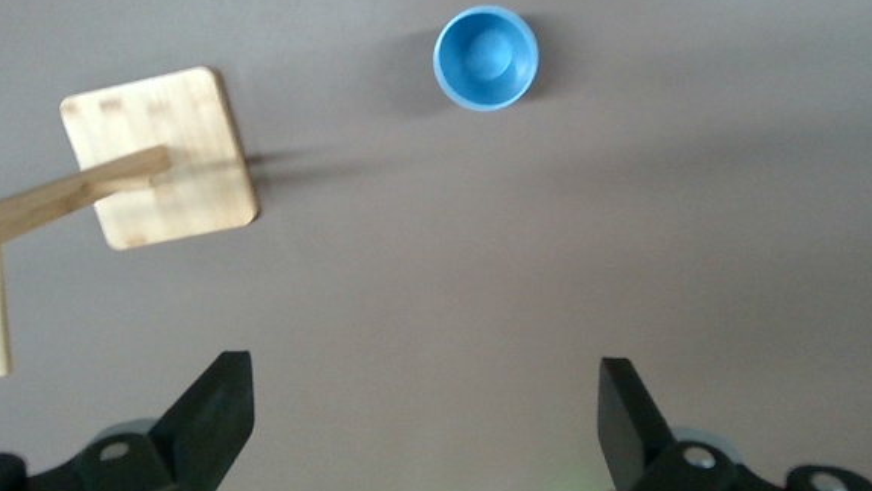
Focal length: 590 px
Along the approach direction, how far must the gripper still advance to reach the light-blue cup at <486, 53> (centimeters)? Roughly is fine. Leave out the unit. 40
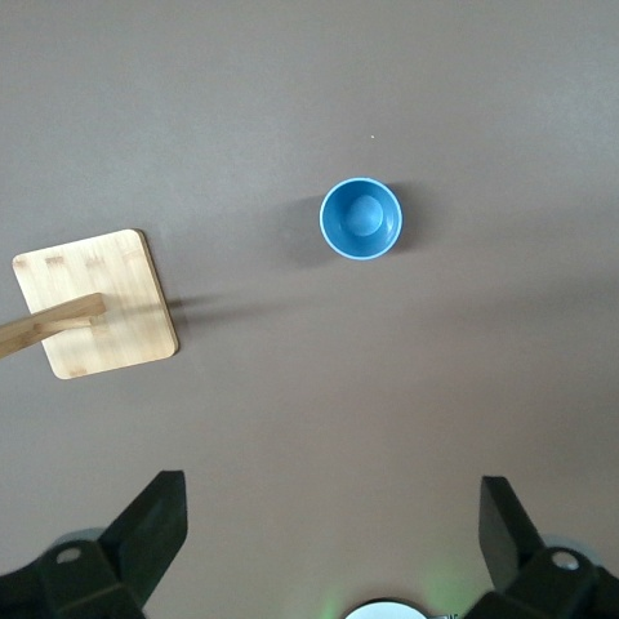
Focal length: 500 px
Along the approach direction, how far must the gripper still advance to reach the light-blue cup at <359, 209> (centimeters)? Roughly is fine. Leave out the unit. 42
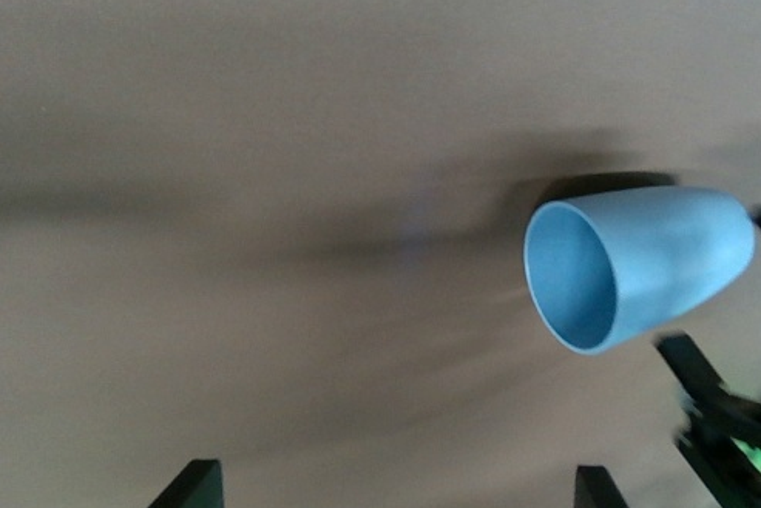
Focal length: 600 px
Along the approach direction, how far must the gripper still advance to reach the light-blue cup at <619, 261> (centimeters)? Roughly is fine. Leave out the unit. 10
